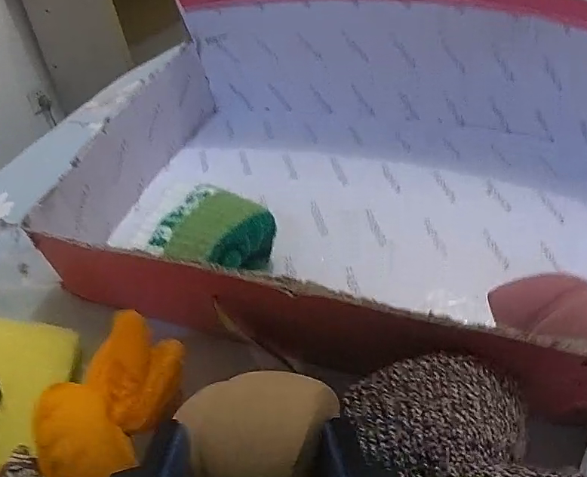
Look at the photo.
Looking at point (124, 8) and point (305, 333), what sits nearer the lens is point (305, 333).
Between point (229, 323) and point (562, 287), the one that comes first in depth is point (562, 287).
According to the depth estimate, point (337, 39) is 24.2 cm from the camera.
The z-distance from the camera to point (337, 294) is 12.2 cm.
